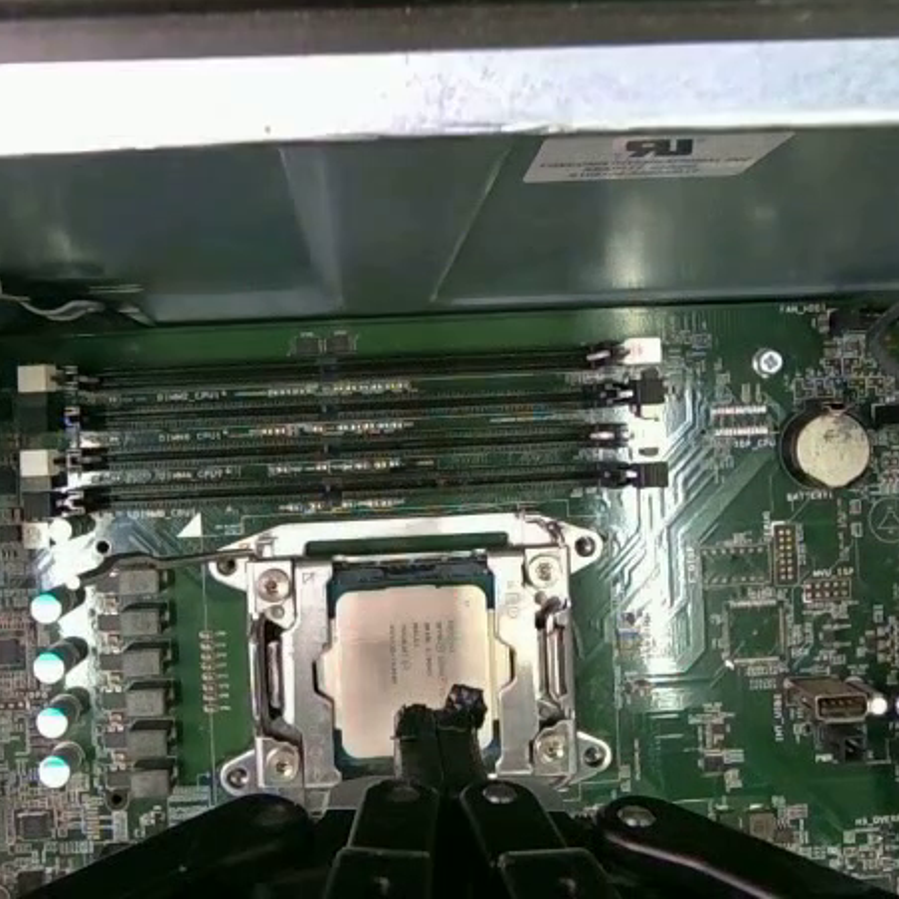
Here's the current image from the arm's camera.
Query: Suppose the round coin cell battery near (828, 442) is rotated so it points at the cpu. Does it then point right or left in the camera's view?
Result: Left.
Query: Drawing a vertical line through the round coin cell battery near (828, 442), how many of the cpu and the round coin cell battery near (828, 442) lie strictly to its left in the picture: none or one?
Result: One.
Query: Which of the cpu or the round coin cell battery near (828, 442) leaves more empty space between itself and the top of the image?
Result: The cpu.
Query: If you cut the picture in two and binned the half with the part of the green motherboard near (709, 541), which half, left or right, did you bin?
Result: Right.
